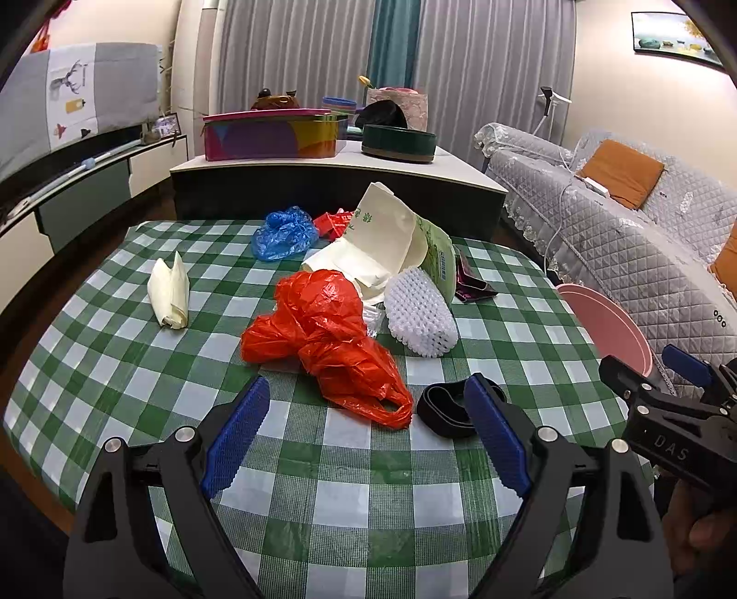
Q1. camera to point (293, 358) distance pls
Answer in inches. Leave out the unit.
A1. 8.9

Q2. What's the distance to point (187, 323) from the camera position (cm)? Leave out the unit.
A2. 23.9

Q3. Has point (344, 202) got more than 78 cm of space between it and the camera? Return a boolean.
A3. False

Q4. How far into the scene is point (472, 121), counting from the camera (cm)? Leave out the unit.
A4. 180.3

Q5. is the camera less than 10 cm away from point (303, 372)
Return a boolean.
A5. False

